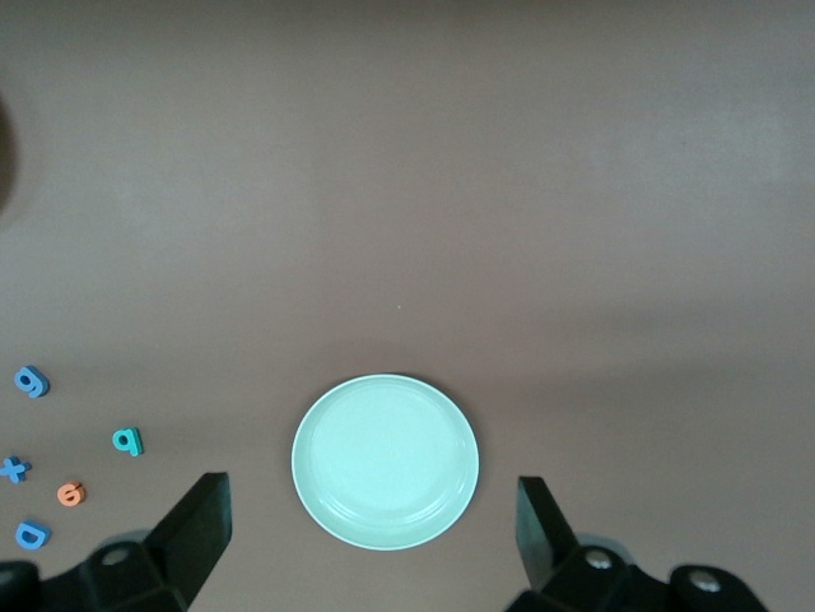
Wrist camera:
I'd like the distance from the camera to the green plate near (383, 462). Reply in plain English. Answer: Somewhere near 54.3 cm.
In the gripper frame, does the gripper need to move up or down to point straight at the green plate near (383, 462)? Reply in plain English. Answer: Move down.
